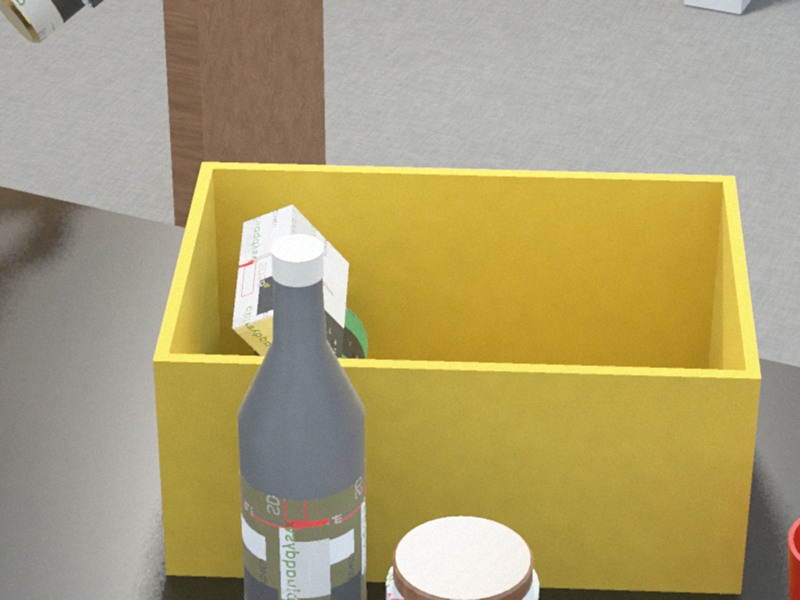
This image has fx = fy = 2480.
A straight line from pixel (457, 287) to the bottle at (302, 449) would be 0.39 meters long.
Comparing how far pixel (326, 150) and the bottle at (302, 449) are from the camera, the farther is pixel (326, 150).
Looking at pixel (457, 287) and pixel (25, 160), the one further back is pixel (25, 160).
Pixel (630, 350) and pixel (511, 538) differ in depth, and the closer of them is pixel (511, 538).
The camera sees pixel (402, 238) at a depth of 1.80 meters.
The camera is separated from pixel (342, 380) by 1.46 meters.
